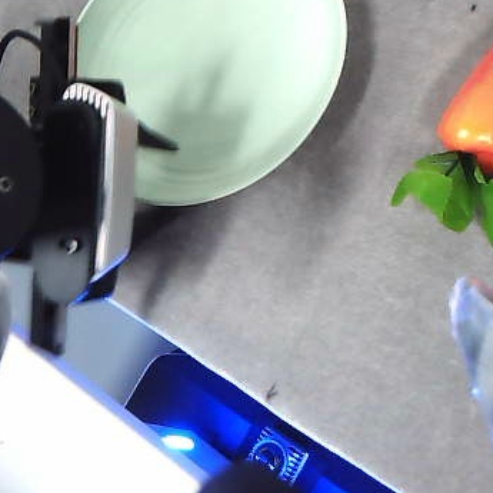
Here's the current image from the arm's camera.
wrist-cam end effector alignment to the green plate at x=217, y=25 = left 12 mm, up 7 mm
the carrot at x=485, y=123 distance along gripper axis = 190 mm
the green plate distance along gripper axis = 332 mm
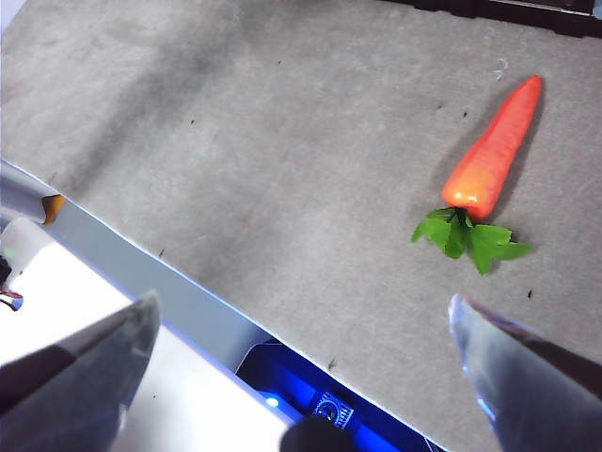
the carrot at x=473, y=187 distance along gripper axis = 195 mm
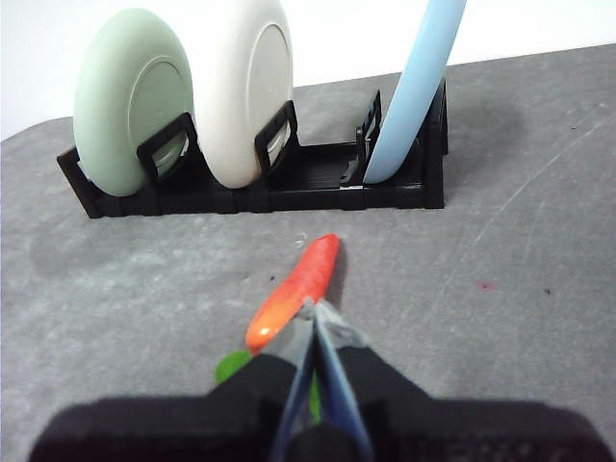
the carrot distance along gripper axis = 149 mm
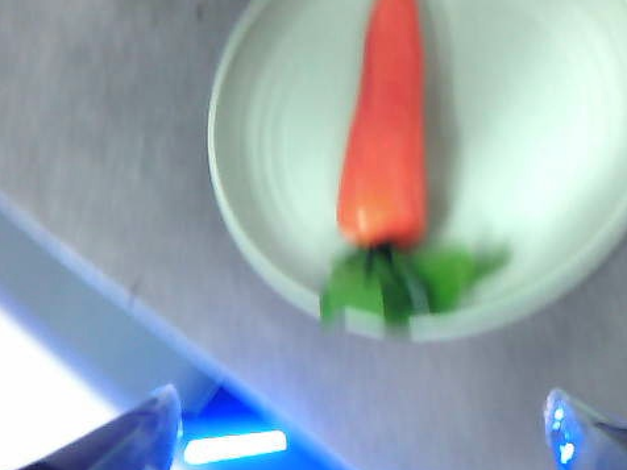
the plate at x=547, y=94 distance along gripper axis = 171 mm
